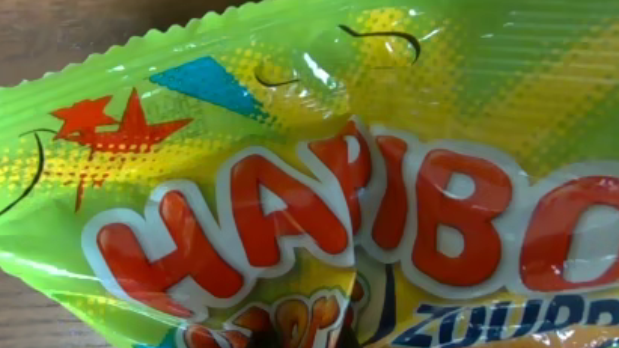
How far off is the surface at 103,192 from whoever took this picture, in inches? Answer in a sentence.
By my estimate, the surface at 103,192 is 3.5 inches from the camera.
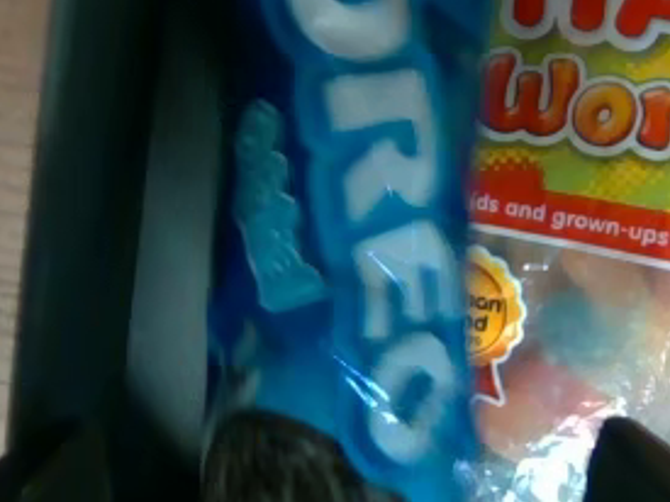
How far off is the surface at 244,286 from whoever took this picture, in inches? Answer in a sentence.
By my estimate, the surface at 244,286 is 4.7 inches from the camera.
